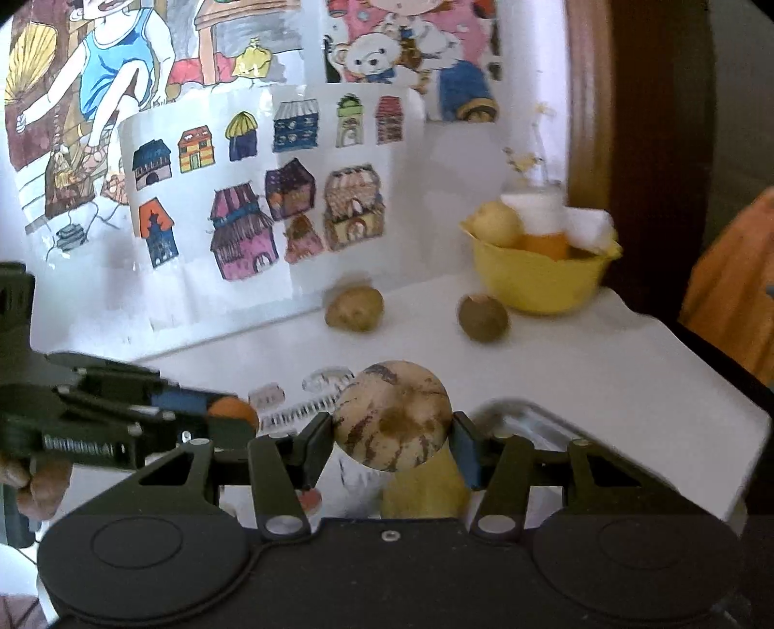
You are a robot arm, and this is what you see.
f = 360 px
Reading across the image the way English is read, which one comes earlier, the round striped melon or the orange at (x=231, y=411)?
the orange
Is the orange at (x=231, y=411)'s pixel x-coordinate greater than half the image width?
no
For an observer way out past the round striped melon and the orange at (x=231, y=411), facing the camera, which would be the background object, the round striped melon or the orange at (x=231, y=411)?
the round striped melon
